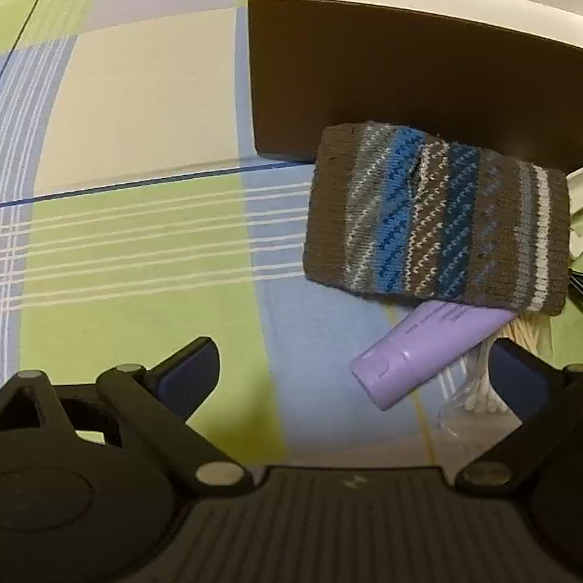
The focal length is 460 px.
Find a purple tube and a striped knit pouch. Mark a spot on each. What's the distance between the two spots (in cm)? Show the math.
Purple tube: at (436, 334), depth ≈ 21.2 cm
Striped knit pouch: at (413, 212), depth ≈ 22.4 cm
Gap in the image plane ≈ 5.9 cm
Depth gap = 22.4 - 21.2 = 1.2 cm
Straight-line distance = sqrt(gap in the image plane^2 + depth gap^2) = sqrt(5.9^2 + 1.2^2) = 6.0 cm
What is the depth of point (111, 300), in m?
0.23
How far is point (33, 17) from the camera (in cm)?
32.7
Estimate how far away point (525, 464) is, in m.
0.06
